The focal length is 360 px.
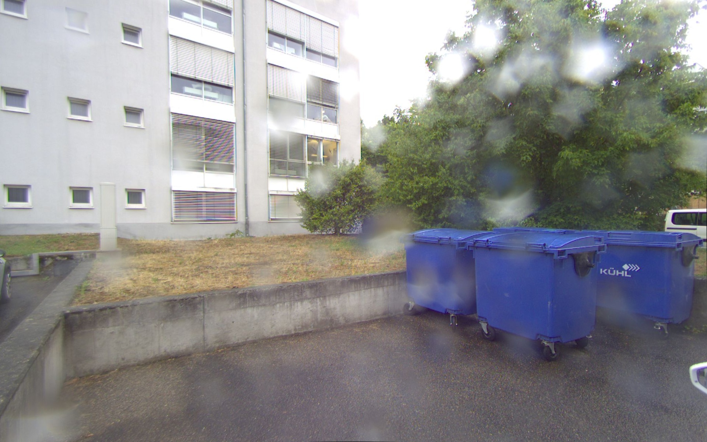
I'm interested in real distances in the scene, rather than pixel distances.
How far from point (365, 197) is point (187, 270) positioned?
9.97 m

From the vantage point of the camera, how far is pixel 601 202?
33.8 feet

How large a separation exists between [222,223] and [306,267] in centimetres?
1137

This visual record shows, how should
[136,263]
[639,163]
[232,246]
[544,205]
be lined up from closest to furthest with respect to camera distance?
[136,263] < [639,163] < [544,205] < [232,246]

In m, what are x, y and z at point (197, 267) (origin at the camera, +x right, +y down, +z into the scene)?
(-2.72, 0.73, 6.23)

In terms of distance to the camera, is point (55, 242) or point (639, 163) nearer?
point (639, 163)

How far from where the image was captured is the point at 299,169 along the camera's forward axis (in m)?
19.0

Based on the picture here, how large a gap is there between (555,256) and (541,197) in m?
7.35

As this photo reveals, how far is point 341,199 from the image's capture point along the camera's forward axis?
14.9 metres

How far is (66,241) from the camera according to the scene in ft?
32.0

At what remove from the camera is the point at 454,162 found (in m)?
10.4

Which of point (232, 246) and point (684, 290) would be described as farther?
point (232, 246)

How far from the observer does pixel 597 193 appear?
938 centimetres

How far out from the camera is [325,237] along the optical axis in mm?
13163

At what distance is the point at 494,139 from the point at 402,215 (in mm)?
3365

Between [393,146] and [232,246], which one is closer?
[232,246]

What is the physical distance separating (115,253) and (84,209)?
6.57 metres

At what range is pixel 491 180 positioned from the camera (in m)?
9.31

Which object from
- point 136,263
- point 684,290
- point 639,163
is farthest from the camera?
point 639,163

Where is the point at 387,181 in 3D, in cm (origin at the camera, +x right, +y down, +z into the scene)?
(96, -125, 1098)

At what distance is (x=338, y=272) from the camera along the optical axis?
230 inches

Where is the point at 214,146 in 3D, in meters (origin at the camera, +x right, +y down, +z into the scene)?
(-6.32, -3.33, 16.16)

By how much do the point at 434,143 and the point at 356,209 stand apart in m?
6.27
